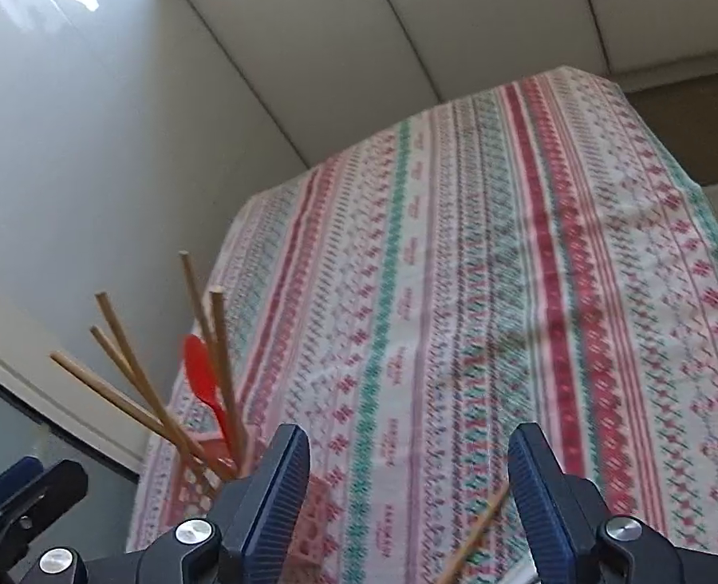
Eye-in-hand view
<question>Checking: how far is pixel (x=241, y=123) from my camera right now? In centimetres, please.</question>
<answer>107.2 cm.</answer>
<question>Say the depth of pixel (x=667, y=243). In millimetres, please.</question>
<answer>346 mm.</answer>
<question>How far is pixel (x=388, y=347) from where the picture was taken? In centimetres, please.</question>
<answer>43.5 cm.</answer>
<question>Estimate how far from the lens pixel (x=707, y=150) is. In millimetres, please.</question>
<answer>763 mm.</answer>
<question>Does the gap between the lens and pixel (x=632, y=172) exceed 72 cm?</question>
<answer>No.</answer>
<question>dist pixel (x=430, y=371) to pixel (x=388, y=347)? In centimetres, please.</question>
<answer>5.8 cm.</answer>
